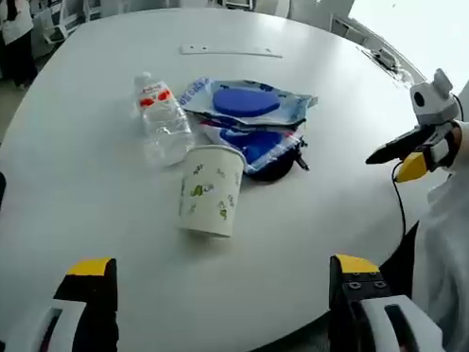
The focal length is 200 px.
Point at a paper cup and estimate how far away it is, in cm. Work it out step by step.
Pixel: (212, 167)
Edges: (202, 231), (217, 145)
Apparent size = sqrt((217 - 202)**2 + (231 - 145)**2) = 87 px
Actual size ~ 8.2 cm
Distance = focal length * actual size / apparent size = 200 * 8.2 / 87 = 18.9 cm
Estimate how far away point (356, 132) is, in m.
0.37
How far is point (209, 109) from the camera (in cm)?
29.5
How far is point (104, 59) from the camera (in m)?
0.39
